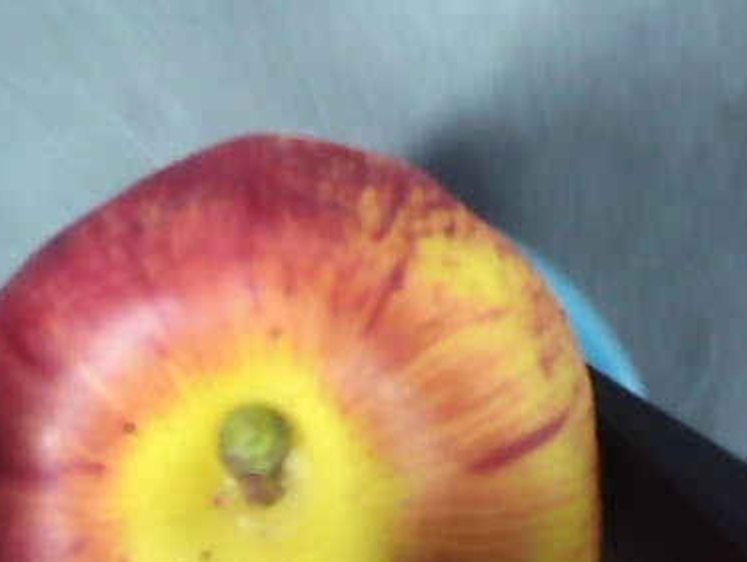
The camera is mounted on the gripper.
Say the depth of the apple @ 272,409. Measure in meters. Digits only.
0.080
